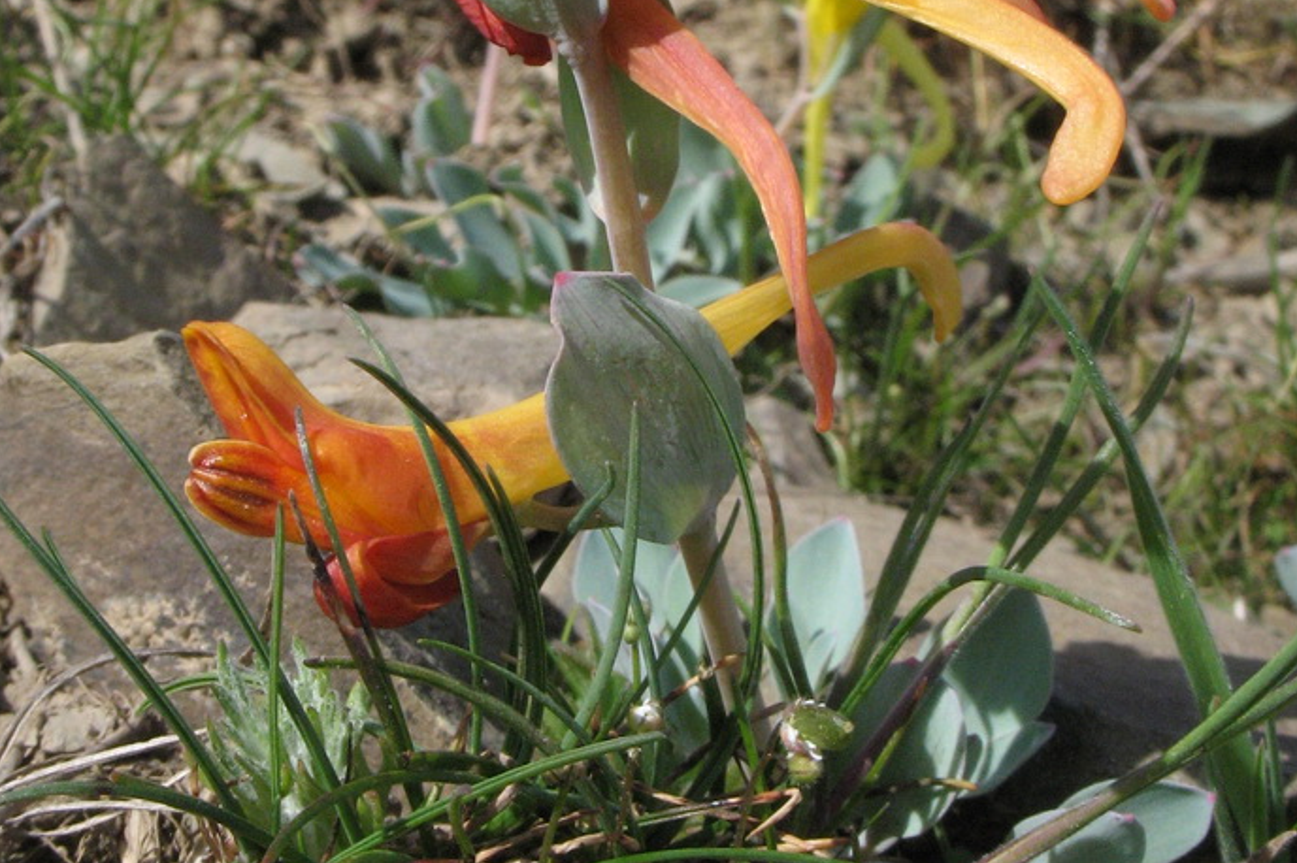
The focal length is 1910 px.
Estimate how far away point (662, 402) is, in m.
0.082
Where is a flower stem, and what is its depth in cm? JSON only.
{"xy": [634, 242], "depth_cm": 8.6}
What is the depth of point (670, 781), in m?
0.097
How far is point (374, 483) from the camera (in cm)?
8.6
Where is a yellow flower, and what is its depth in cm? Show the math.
Pixel: (393, 458)
Edge pixels: (195, 505), (954, 276)
Apparent size = sqrt((954 - 195)**2 + (505 - 276)**2) = 793 px
True size ~ 3.6 cm
Distance = focal length * true size / apparent size = 1910 * 3.6 / 793 = 8.7 cm
